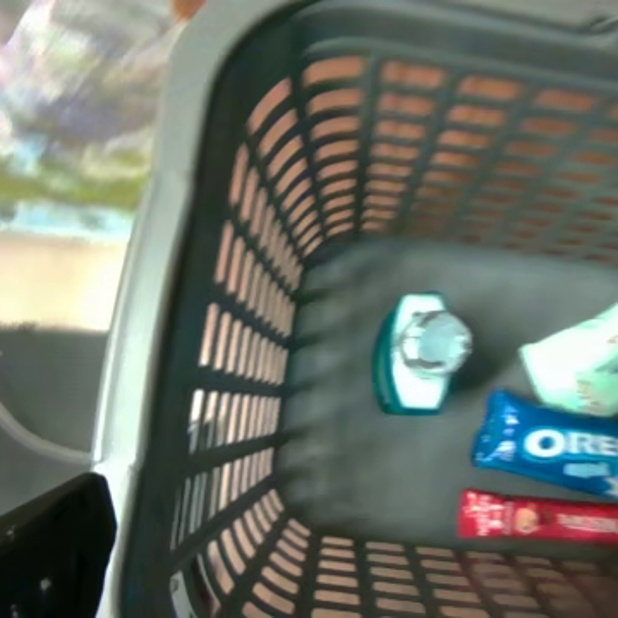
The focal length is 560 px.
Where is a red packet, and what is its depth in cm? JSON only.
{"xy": [495, 515], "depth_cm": 41.7}
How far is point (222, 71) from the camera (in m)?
0.20
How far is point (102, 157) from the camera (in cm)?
78.5
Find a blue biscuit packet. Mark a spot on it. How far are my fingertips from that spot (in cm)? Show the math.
Where the fingertips would meet: at (369, 507), depth: about 9.5 cm
Blue biscuit packet: at (586, 454), depth: about 41.4 cm
Ahead = object depth - fingertip depth = 41.4 - 9.5 = 31.9 cm
Right of the fingertips: about 15.8 cm
Down from the fingertips: about 7.4 cm
Straight-line distance = sqrt(ahead^2 + right^2 + down^2) = sqrt(31.9^2 + 15.8^2 + 7.4^2) = 36.4 cm
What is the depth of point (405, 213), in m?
0.40
